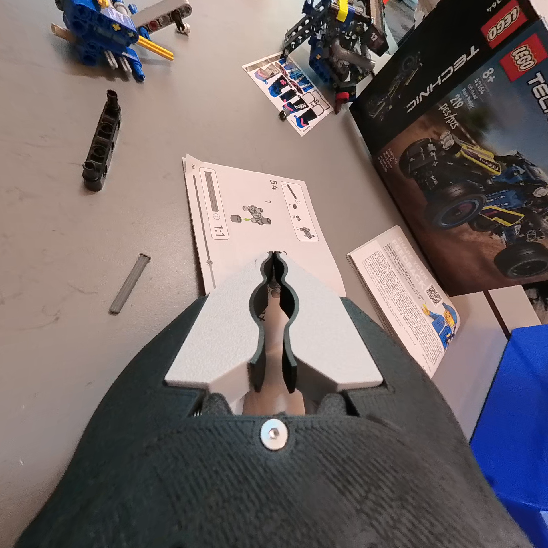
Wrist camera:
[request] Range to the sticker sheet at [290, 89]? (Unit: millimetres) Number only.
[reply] 234
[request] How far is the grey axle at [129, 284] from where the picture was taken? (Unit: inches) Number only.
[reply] 4.5
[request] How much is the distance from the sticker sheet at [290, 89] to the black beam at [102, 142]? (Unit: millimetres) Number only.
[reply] 195
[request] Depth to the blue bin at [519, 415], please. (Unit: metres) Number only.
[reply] 0.219
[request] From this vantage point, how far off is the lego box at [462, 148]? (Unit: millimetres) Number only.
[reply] 212
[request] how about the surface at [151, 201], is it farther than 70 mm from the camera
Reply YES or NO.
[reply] YES
